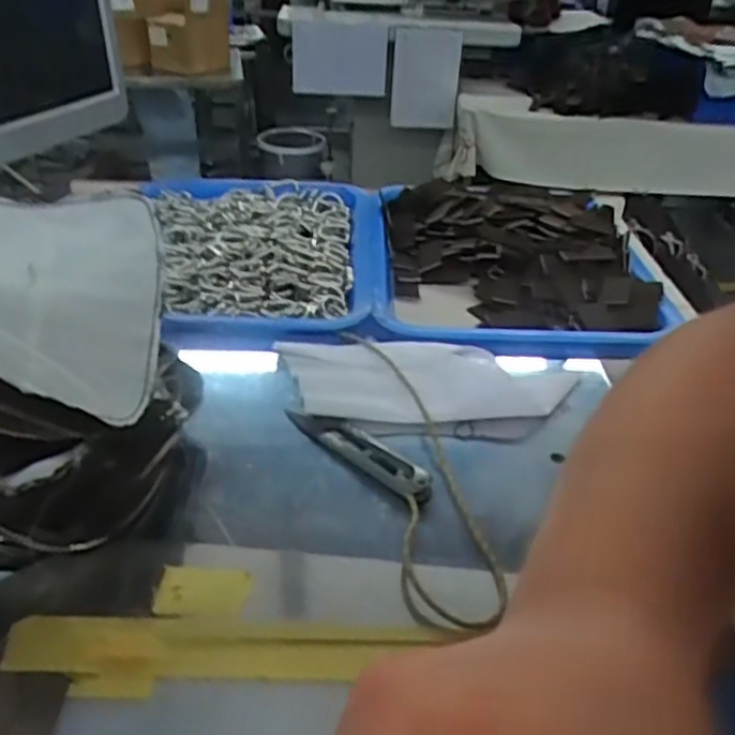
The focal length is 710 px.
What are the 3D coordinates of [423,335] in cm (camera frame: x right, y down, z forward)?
(3.8, -2.1, 47.8)

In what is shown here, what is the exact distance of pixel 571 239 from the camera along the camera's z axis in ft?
1.96

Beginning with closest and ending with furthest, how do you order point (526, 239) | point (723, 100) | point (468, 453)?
point (468, 453)
point (526, 239)
point (723, 100)

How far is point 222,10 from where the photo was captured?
2.01 meters

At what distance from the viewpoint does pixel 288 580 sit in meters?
0.32

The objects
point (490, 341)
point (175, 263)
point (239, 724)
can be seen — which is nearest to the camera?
point (239, 724)

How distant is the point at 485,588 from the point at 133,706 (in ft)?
0.50

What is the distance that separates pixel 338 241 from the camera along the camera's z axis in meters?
0.61

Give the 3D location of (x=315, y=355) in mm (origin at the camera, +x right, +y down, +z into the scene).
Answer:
(-34, -8, 461)

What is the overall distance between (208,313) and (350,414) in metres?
0.15

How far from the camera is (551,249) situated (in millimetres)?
590

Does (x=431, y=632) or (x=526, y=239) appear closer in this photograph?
(x=431, y=632)

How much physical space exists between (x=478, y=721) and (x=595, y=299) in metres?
0.45

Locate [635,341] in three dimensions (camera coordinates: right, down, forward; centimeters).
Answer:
(18.6, -1.8, 49.2)

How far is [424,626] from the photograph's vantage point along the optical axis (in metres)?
0.30

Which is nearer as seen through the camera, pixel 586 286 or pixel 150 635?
pixel 150 635

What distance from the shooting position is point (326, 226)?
63.4 cm

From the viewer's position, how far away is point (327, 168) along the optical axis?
2.61 metres

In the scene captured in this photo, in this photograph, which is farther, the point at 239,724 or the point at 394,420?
the point at 394,420

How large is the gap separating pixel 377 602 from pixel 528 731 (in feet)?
0.56

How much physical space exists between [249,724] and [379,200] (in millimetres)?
490

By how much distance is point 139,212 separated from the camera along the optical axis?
347mm

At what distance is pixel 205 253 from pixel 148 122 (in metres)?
2.26
